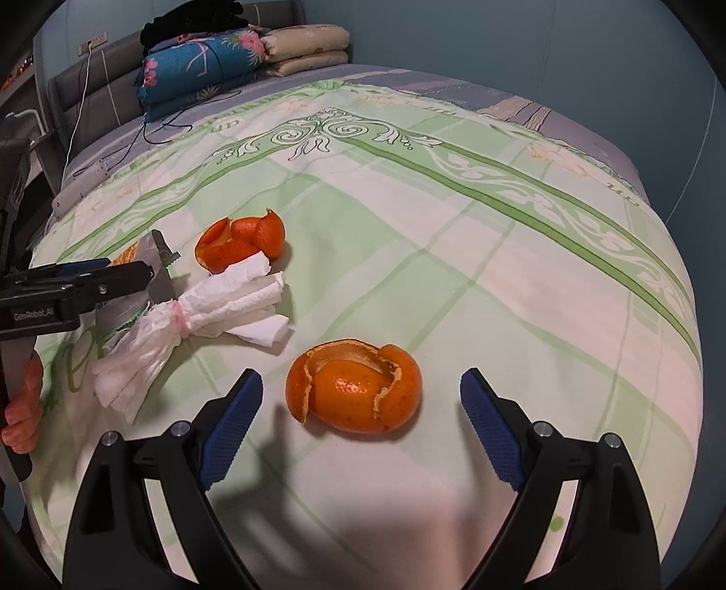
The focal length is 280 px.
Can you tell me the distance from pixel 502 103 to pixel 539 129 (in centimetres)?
31.4

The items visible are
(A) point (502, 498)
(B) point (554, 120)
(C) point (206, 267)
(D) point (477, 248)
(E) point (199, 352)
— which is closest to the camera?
(A) point (502, 498)

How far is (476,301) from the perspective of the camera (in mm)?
171

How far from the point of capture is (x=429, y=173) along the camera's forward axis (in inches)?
10.62

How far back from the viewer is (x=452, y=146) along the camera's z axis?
314 mm

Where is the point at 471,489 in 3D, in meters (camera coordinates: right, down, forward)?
(0.051, 0.092, 0.101)

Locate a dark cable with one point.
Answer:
(143, 131)

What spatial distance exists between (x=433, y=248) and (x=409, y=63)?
5.341 feet

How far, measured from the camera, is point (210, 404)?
82 millimetres

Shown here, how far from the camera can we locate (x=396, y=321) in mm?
164

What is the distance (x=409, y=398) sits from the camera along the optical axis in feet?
0.37

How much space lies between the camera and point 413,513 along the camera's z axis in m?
0.10

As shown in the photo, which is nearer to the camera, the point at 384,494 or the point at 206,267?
the point at 384,494

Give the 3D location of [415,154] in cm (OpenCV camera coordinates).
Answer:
(6.3, -16.7, 29.9)

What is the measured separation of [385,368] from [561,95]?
1467mm

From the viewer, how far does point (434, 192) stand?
248mm

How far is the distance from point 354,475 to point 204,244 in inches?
6.90

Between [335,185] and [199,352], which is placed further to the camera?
[335,185]
